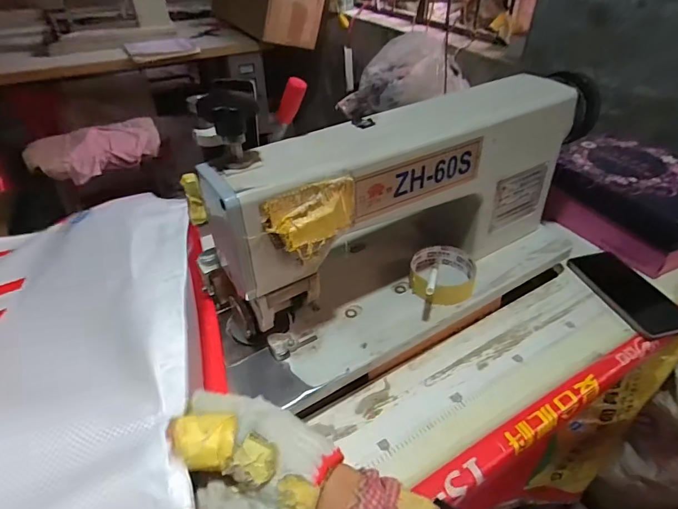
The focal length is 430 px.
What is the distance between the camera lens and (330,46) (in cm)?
202.9

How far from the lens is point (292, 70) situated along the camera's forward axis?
1.98 meters

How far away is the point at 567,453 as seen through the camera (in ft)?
2.49

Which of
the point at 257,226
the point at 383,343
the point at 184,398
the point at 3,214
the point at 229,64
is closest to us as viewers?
the point at 184,398

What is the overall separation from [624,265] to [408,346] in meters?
0.40

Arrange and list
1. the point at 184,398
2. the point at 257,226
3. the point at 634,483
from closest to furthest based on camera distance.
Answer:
the point at 184,398 → the point at 257,226 → the point at 634,483

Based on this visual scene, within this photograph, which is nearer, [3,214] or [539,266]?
[539,266]

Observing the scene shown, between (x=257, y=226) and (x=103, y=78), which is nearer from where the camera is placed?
(x=257, y=226)

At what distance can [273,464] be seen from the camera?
23.2 centimetres

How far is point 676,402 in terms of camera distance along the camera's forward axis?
706mm

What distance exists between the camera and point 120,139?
1.55 meters

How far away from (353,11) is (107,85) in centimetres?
110.8

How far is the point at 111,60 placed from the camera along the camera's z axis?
1643 mm

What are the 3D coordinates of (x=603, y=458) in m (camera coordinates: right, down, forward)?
(0.521, 0.403, 0.839)

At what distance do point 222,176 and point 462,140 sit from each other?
254mm

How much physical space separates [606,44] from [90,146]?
5.235 ft

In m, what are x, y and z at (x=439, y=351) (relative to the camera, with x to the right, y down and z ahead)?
(0.122, 0.118, 0.517)

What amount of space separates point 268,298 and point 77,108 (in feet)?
5.67

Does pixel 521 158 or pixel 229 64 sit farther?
pixel 229 64

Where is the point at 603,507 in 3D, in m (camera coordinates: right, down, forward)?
(0.632, 0.604, 1.016)

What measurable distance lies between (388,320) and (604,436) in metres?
0.56

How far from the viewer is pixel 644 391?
0.69 meters

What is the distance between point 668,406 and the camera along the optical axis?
717 millimetres
